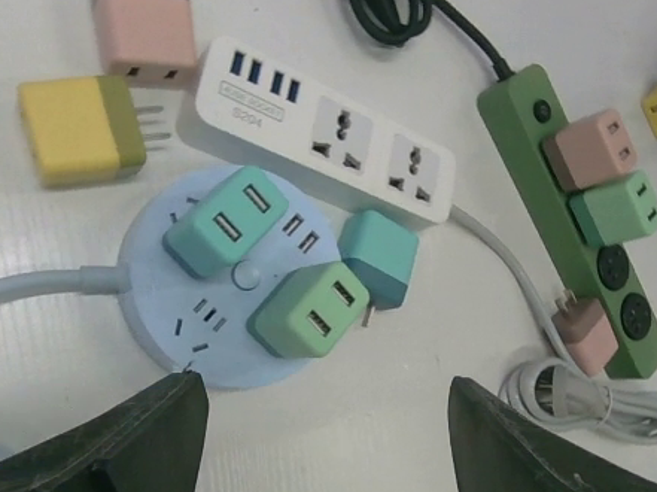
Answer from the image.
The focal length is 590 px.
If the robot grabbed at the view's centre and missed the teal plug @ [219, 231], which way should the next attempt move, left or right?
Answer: Left.
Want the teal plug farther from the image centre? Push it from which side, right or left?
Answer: Right.
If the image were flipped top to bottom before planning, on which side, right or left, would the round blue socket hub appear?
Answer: Left.
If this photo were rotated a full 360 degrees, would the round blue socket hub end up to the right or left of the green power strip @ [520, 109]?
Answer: Left.
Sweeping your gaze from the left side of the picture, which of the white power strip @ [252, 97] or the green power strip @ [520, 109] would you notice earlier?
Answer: The white power strip.
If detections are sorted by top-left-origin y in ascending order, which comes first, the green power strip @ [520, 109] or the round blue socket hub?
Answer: The green power strip.
